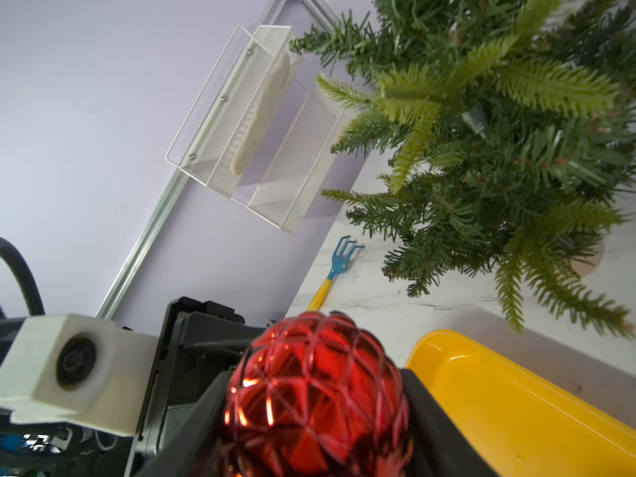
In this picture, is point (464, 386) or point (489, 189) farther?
point (464, 386)

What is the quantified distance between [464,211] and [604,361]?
0.871 feet

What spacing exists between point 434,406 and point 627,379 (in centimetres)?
35.1

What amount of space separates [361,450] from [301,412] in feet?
0.051

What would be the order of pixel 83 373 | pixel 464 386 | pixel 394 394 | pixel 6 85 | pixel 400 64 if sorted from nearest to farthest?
pixel 394 394, pixel 83 373, pixel 400 64, pixel 464 386, pixel 6 85

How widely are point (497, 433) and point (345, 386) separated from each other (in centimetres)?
37.1

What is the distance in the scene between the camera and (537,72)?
135 millimetres

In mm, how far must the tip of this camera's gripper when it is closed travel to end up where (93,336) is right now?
117

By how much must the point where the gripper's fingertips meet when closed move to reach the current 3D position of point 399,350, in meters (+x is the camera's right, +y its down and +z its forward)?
(0.139, 0.127, 0.363)

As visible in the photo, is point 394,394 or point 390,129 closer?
point 394,394

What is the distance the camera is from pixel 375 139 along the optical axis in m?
0.223

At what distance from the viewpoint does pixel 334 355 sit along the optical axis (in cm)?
7.0

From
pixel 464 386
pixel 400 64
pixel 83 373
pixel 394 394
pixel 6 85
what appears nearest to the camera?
pixel 394 394

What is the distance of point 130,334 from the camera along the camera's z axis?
6.40 inches

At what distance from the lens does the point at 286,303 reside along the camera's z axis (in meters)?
0.790

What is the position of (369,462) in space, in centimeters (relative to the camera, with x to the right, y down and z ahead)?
(1.2, 4.8, 6.2)

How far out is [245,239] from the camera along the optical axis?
2.280 feet

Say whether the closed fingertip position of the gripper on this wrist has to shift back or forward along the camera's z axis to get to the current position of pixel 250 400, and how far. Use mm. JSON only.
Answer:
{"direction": "back", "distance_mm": 29}

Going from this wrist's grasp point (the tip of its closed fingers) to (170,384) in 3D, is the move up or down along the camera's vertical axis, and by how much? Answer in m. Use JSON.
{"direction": "down", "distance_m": 0.027}

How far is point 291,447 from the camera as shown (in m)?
0.062

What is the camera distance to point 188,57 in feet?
1.823

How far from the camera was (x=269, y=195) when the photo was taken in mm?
676

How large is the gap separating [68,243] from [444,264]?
684 millimetres

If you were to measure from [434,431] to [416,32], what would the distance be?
0.603ft

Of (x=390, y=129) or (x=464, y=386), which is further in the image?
(x=464, y=386)

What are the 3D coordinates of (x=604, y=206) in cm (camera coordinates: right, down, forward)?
(15.6, -1.6, 14.8)

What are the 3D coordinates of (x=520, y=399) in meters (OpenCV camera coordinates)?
(0.235, 0.174, 0.317)
